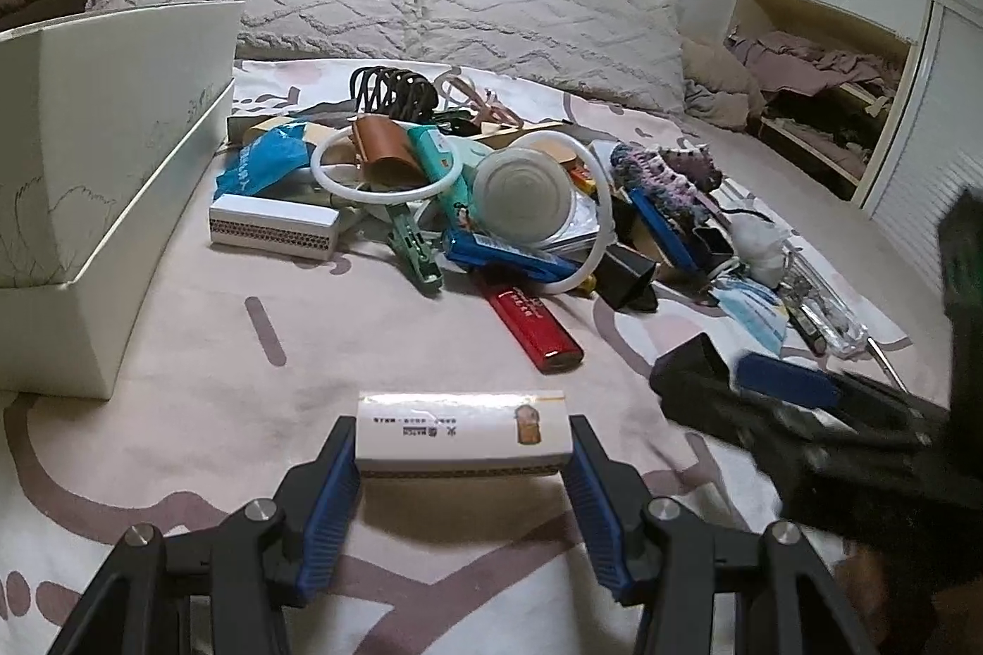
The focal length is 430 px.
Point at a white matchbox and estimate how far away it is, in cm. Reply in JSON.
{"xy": [463, 423], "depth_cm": 10.4}
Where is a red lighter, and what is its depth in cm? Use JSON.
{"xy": [537, 323], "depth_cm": 18.3}
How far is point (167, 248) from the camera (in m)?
0.178
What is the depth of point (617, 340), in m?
0.195
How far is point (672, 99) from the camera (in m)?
0.840
